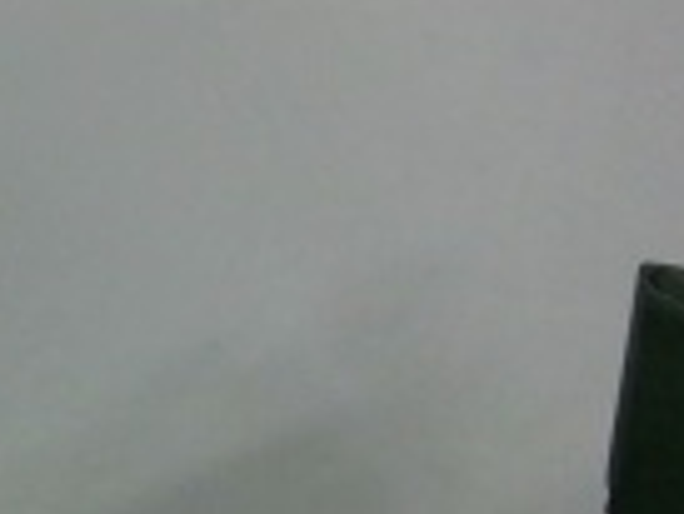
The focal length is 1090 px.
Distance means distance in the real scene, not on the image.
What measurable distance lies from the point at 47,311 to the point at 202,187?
1.11 inches

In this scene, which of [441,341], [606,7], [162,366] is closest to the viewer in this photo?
[162,366]

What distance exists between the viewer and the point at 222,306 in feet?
0.417

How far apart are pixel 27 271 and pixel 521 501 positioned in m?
0.063

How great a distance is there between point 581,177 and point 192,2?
0.062 meters

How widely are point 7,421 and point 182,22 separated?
0.215ft

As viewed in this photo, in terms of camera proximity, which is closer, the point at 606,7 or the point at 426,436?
the point at 426,436

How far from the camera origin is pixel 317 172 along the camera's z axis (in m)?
0.145

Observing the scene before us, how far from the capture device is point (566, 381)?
14.5 centimetres

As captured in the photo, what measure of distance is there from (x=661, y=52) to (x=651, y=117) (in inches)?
0.68

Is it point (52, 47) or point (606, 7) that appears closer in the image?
point (52, 47)

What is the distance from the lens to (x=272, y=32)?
0.510ft

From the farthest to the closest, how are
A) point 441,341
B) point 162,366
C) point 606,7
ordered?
point 606,7 > point 441,341 > point 162,366

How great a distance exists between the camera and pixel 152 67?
142 millimetres

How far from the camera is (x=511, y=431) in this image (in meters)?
0.137

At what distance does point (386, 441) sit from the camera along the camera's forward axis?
12.8 cm

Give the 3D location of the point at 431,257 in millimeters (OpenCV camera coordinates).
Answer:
(11, 0, 146)

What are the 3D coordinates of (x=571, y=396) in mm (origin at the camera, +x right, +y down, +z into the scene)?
(28, 18, 145)

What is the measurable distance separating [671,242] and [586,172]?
0.015 meters

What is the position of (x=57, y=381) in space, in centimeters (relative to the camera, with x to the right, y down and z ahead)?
(-3.0, 1.3, 11.3)

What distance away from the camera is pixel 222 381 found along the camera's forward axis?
122 millimetres

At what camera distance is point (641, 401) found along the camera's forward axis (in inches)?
3.60

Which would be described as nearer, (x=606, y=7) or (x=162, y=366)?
(x=162, y=366)
